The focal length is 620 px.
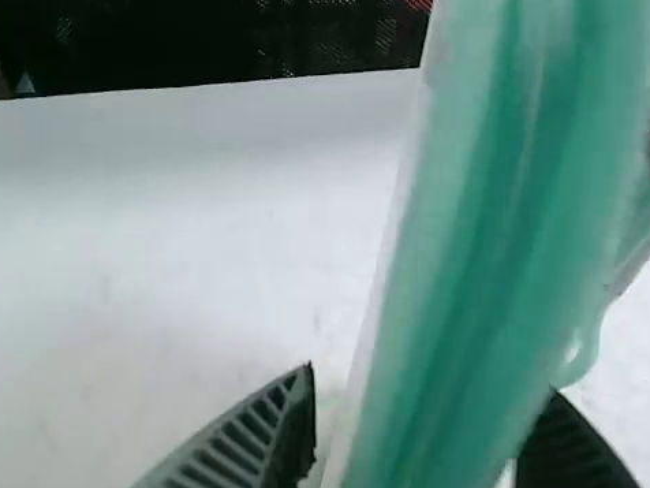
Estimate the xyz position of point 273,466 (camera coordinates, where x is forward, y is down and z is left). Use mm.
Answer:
(100, 36, 8)

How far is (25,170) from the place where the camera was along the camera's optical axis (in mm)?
395

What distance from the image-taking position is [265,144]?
0.404 metres

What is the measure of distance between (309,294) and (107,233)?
125 mm

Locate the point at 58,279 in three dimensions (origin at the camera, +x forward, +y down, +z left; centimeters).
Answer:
(32.9, 1.9, 13.9)

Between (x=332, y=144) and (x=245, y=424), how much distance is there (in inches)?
12.14

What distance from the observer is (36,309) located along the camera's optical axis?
31.5 cm

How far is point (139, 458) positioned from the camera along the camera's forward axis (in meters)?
0.255

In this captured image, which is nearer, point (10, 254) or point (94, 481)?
point (94, 481)

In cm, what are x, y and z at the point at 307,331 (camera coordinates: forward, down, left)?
(29.5, 4.2, 0.8)

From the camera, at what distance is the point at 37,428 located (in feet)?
0.879

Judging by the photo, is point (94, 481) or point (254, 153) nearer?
point (94, 481)

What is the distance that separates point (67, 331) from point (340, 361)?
0.134 meters

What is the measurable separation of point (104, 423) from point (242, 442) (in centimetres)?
18.9

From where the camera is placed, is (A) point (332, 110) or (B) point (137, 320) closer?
(B) point (137, 320)

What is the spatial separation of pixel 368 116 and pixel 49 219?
8.16 inches

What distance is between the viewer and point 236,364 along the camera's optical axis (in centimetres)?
28.4

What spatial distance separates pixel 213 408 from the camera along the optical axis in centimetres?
26.9

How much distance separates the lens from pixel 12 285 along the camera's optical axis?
0.327m

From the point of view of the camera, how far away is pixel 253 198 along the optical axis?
36.7cm

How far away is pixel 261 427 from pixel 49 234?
11.32 inches
